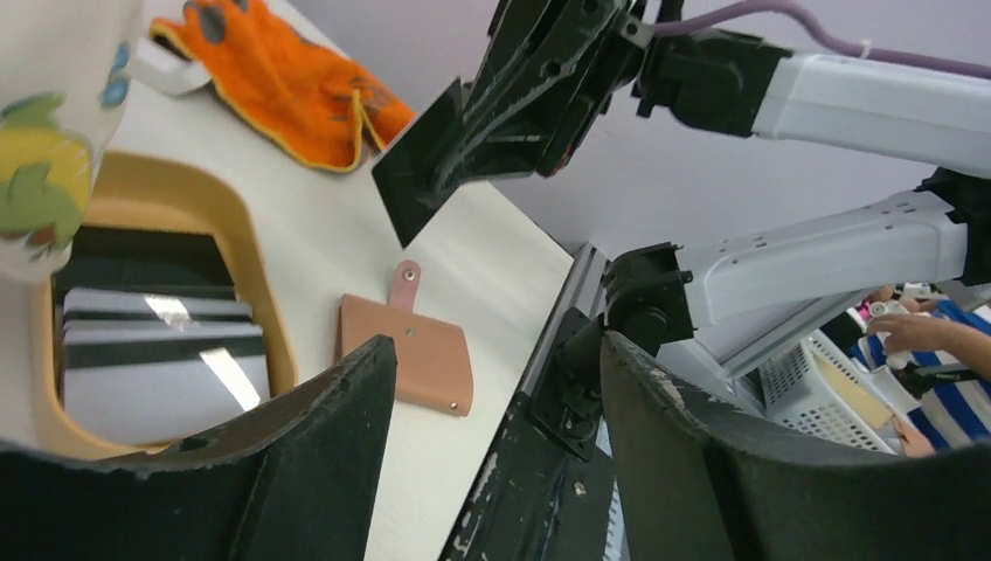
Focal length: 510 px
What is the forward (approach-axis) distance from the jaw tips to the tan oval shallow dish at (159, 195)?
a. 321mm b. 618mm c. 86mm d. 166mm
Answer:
d
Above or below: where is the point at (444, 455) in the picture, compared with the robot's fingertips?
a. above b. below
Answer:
b
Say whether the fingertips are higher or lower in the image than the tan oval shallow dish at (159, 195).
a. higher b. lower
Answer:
b
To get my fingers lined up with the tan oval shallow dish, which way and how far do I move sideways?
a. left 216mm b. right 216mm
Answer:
a
